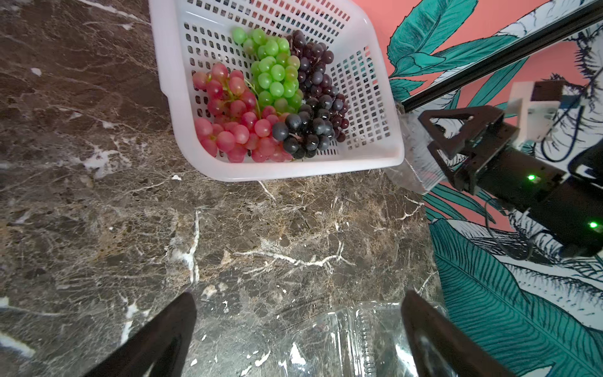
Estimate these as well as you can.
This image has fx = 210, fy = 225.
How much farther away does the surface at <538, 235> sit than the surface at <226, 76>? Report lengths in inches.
9.9 inches
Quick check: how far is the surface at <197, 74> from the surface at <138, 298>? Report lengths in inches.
8.7 inches
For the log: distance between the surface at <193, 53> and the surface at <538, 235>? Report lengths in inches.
30.9 inches
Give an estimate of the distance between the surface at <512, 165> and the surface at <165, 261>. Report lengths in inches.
15.1 inches
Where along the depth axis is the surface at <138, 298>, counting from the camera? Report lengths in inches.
7.6 inches
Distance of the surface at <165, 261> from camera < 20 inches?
Yep
